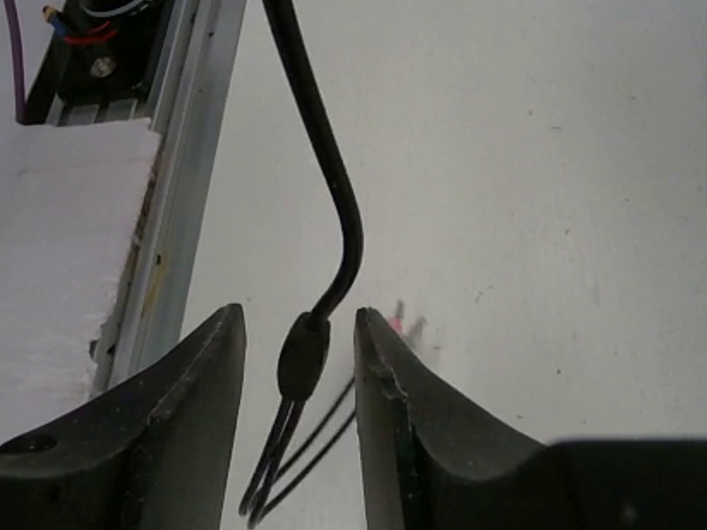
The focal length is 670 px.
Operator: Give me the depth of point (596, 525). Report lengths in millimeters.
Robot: 35 millimeters
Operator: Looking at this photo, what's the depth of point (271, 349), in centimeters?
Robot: 33.9 centimeters
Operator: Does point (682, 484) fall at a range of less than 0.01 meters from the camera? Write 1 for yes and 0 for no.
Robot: 0
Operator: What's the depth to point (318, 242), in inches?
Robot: 14.4 inches
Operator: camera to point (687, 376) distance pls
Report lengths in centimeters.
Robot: 29.3 centimeters
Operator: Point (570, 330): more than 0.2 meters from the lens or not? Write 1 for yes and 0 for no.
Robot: 1
